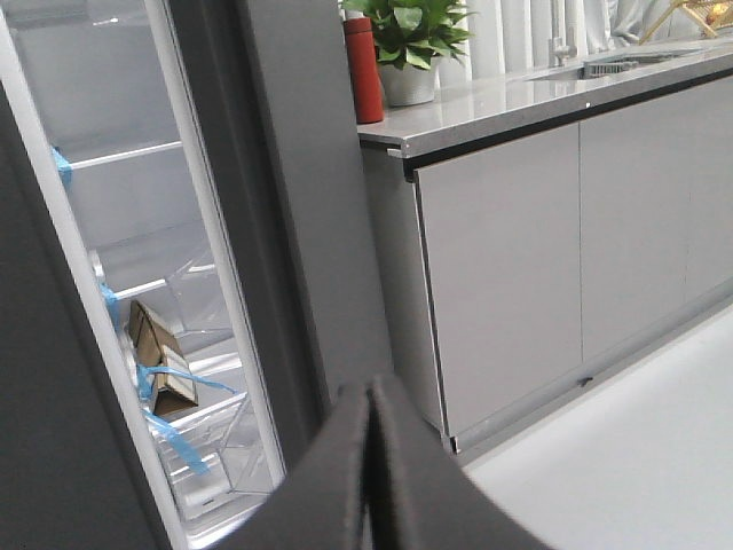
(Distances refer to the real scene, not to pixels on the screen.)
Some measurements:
how far away is the spot at (501,527) from the spot at (373,478)
Round it. Answer in a sentence.

They're about 0.03 metres apart.

What is the distance between the camera and the spot at (375,406)? Round it. Tell me briefly.

0.10 metres or so.

How far off is the spot at (406,494) from whoever took this picture? Round it. Tell me briefly.

Maybe 0.07 metres.

Compare the depth of the spot at (352,392) and the spot at (470,519); which is closer to the camera? Answer in a sentence.

The spot at (470,519) is closest.

In this image, which is closer: the spot at (501,527) or the spot at (373,478)? Answer in a sentence.

The spot at (501,527) is closer.

From this vantage point, how far off is the spot at (284,527)? Round it. Answer in a sentence.

The depth is 0.07 metres.

